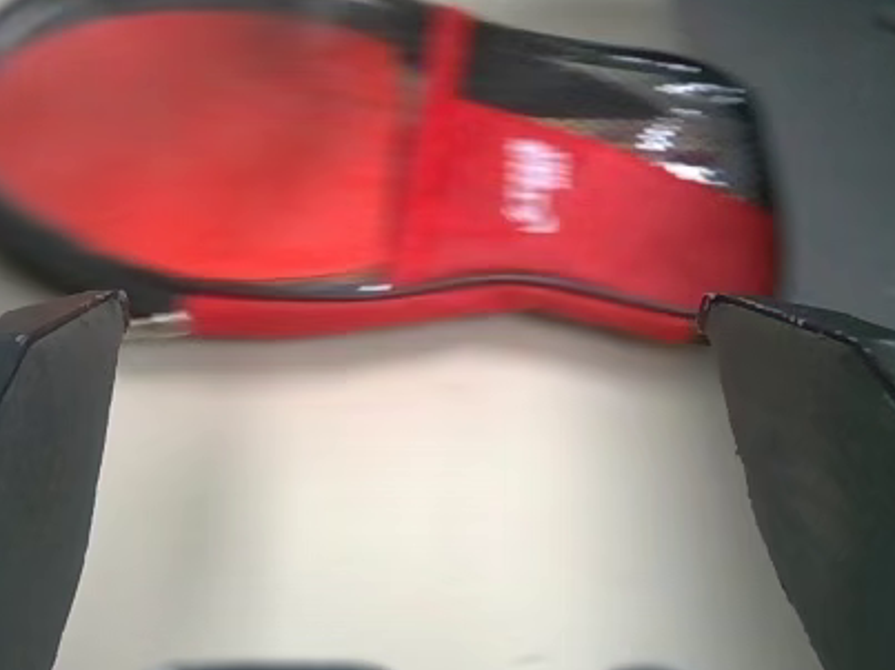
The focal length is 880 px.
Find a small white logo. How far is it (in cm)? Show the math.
Location: (536, 165)
Endpoints: (505, 186), (571, 186)
Size in the image = 571 - 505 = 66 px
Physical size ≈ 2.2 cm
Depth = focal length * physical size / size in the image = 880 * 2.2 / 66 = 29.3 cm
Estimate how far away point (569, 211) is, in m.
0.268
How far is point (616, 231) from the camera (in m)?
0.266
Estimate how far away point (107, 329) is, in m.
0.099
